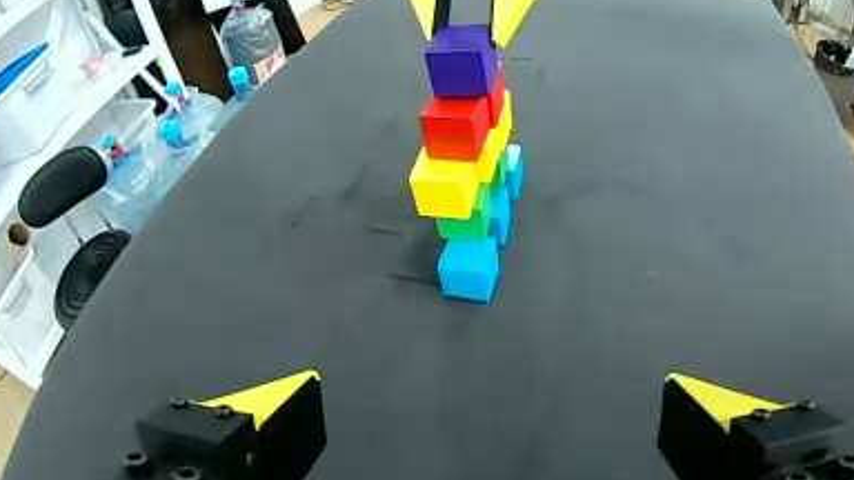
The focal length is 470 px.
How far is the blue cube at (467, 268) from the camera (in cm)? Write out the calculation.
Physical span ≈ 3.5 cm
Opposite edges: (439, 268), (497, 268)
Span in pixels = 497 - 439 = 58 px
Distance from the camera = focal length · physical span / span in pixels = 470 · 3.5 / 58 = 28.4 cm
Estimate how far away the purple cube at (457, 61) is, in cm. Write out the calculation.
Physical span ≈ 3.6 cm
Opposite edges: (428, 61), (497, 61)
Span in pixels = 497 - 428 = 69 px
Distance from the camera = focal length · physical span / span in pixels = 470 · 3.6 / 69 = 24.5 cm
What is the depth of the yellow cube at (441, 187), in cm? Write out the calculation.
Physical span ≈ 3.7 cm
Opposite edges: (411, 180), (475, 196)
Span in pixels = √((475 - 411)² + (196 - 180)²) = 66 px
Distance from the camera = focal length · physical span / span in pixels = 470 · 3.7 / 66 = 26.3 cm
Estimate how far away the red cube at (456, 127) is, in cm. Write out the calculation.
Physical span ≈ 3.5 cm
Opposite edges: (455, 97), (458, 162)
Span in pixels = √((458 - 455)² + (162 - 97)²) = 65 px
Distance from the camera = focal length · physical span / span in pixels = 470 · 3.5 / 65 = 25.3 cm
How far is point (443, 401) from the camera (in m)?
0.25
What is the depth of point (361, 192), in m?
0.38
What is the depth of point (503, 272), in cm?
31.4
